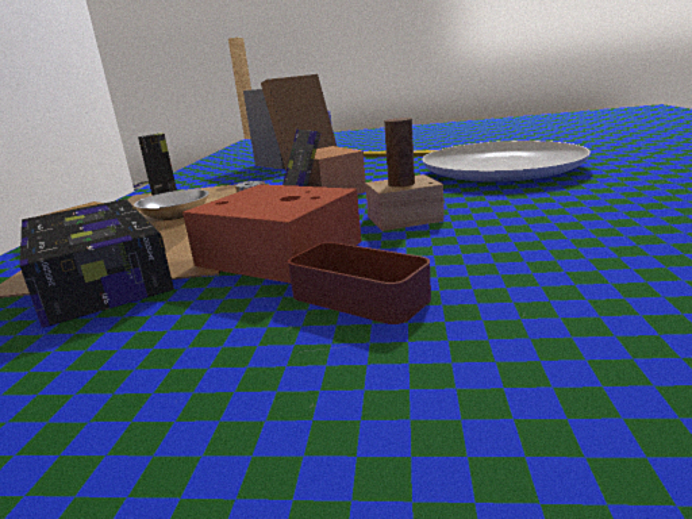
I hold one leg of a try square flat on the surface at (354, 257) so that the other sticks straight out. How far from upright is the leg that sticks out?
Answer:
90°
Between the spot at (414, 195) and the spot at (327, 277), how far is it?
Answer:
19 cm
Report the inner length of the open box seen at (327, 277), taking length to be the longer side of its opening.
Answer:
9 cm
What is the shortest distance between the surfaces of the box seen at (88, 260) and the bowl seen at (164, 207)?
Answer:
6 cm
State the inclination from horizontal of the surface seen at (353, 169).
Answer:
90°
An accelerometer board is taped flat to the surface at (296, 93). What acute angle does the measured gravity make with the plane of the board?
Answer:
14°
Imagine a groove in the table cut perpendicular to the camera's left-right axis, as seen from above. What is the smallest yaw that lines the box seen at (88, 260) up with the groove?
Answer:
30°
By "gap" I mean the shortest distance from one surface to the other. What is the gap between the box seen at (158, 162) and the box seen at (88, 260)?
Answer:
15 cm
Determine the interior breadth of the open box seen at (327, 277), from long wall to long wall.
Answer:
5 cm
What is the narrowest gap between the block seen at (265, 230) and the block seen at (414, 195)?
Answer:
4 cm
